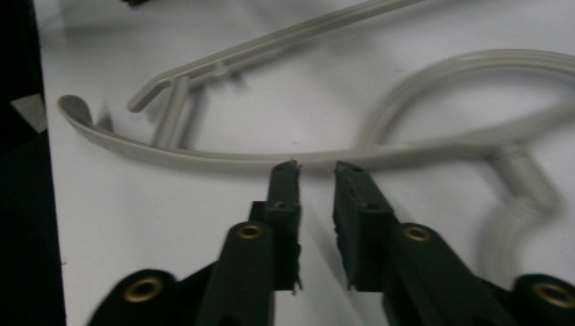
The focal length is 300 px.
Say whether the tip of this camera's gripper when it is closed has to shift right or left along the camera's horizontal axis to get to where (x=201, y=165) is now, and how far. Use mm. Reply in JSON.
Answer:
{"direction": "left", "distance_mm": 53}

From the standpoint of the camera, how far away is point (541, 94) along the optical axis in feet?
0.472

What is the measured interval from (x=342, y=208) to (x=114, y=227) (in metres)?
0.124

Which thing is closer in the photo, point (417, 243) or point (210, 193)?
point (417, 243)

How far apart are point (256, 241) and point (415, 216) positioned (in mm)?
89

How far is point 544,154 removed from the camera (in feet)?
0.427

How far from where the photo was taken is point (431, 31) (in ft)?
0.579

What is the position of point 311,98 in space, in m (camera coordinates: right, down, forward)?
(0.014, -0.037, 0.169)

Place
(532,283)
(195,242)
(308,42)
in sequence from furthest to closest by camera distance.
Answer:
(308,42), (195,242), (532,283)

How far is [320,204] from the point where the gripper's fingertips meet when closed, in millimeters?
29

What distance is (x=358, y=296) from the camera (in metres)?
0.116

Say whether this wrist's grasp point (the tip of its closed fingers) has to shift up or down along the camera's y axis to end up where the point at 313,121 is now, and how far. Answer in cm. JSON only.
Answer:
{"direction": "up", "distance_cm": 2.9}

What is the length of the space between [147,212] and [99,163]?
0.052 meters

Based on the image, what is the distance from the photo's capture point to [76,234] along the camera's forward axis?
0.507 ft

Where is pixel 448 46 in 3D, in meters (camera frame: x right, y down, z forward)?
(0.093, -0.067, 0.168)

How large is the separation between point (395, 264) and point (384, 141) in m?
0.095

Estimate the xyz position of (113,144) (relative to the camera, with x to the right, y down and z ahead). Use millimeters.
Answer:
(-101, -10, 171)

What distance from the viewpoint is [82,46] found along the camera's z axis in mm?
240

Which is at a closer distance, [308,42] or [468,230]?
[468,230]

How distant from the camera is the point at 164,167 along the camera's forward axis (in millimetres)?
164

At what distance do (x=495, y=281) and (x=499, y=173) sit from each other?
58 mm

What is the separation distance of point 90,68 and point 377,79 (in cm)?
21.0

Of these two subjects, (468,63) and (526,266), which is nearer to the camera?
(526,266)

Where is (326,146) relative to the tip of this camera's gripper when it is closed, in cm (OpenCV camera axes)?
(1.1, -1.5, 4.0)

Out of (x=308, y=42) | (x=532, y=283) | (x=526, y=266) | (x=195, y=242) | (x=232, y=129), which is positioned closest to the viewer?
(x=532, y=283)

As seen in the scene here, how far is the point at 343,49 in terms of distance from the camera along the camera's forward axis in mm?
182

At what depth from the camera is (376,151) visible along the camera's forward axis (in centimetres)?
13.2
